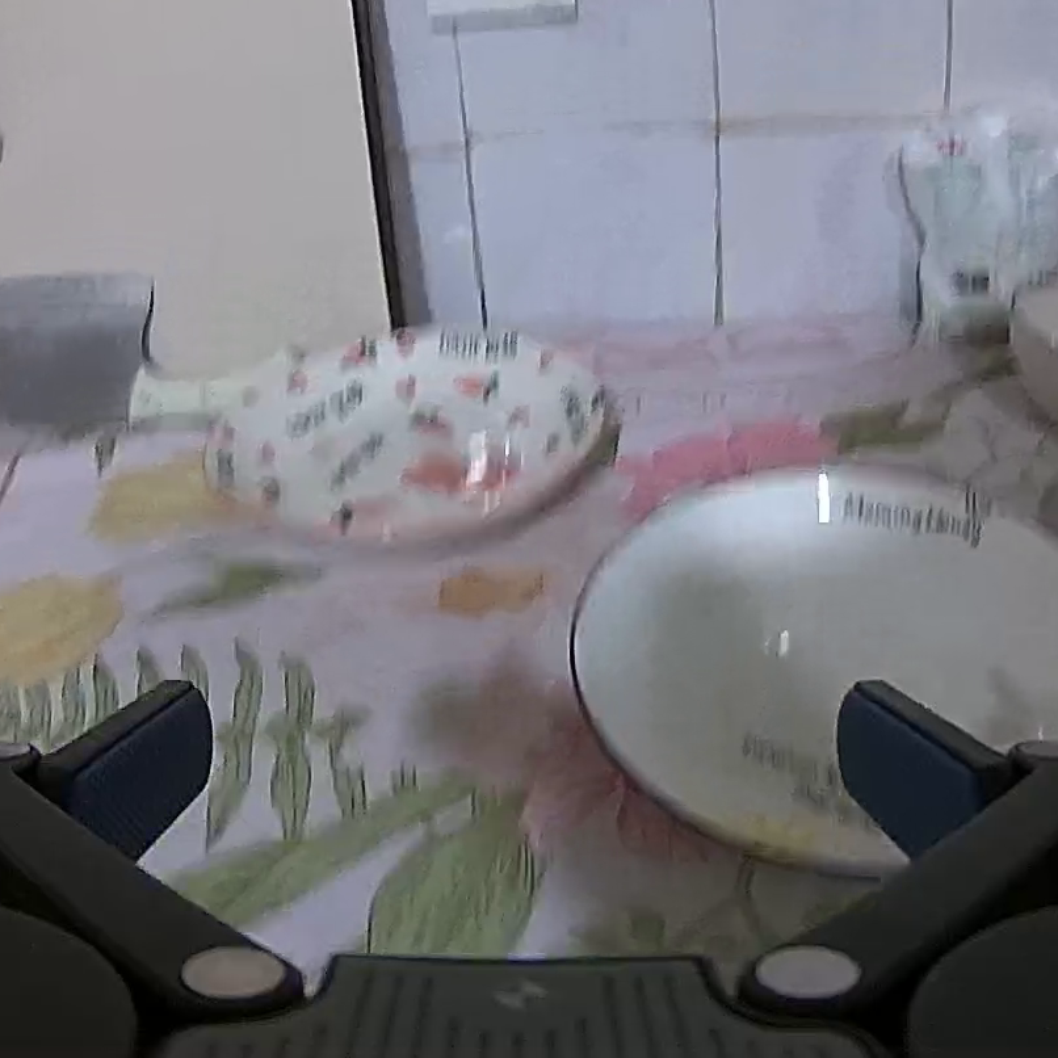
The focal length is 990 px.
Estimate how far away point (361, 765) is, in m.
0.34
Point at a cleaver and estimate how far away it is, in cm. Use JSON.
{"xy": [49, 345], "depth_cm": 57.7}
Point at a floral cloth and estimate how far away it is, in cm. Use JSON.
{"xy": [265, 701], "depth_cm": 37.0}
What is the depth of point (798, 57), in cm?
54.1
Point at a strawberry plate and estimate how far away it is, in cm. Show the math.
Location: (411, 431)
Edges: (215, 484), (606, 396)
Apparent size = √((606 − 215)² + (484 − 396)²) = 401 px
Actual size ≈ 19.8 cm
Distance = focal length × actual size / apparent size = 990 × 19.8 / 401 = 48.9 cm
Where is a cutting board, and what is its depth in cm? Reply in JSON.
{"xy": [169, 71], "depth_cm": 52.0}
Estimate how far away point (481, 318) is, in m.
0.64
